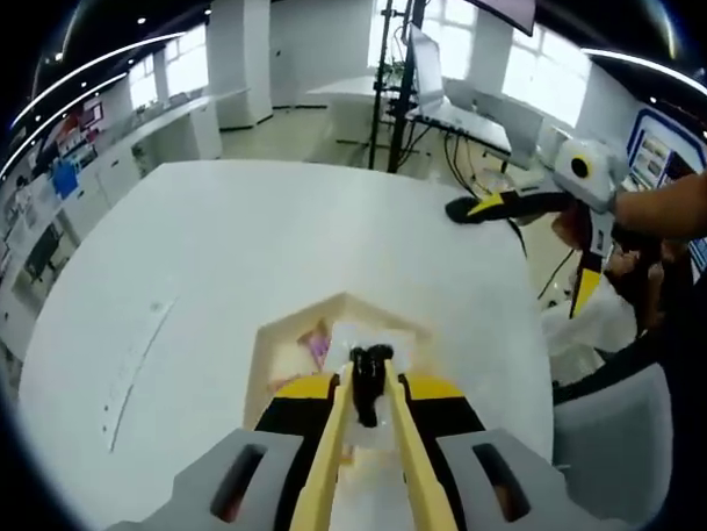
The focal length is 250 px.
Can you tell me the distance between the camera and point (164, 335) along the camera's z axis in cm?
27.0

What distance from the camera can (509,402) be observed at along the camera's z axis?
0.730 feet

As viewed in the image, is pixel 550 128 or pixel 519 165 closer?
pixel 519 165

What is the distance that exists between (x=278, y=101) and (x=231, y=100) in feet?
3.954

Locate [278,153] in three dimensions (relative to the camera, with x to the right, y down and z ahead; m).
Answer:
(-0.856, -1.240, 2.458)

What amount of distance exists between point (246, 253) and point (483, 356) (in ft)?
1.264

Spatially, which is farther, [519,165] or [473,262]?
[519,165]

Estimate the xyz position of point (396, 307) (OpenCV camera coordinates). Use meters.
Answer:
(0.057, 0.056, 0.320)

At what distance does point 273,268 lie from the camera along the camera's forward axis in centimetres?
35.9

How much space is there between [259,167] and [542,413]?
0.776 m

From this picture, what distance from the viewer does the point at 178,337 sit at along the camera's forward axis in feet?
0.888

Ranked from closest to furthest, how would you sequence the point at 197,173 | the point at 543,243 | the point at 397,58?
the point at 197,173
the point at 543,243
the point at 397,58

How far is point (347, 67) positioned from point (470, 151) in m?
2.560

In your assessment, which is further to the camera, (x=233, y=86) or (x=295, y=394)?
(x=233, y=86)

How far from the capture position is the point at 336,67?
3.230 meters

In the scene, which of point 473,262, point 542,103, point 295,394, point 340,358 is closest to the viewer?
point 295,394

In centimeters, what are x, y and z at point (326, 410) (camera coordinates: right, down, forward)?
(-1.0, 5.0, 7.5)

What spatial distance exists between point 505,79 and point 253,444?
192.28 inches

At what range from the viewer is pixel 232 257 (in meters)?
0.373

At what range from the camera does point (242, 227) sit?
1.390 ft

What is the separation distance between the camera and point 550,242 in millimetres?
1659

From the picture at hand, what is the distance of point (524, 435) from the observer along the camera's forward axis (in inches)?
7.45

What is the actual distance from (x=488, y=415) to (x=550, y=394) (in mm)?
111
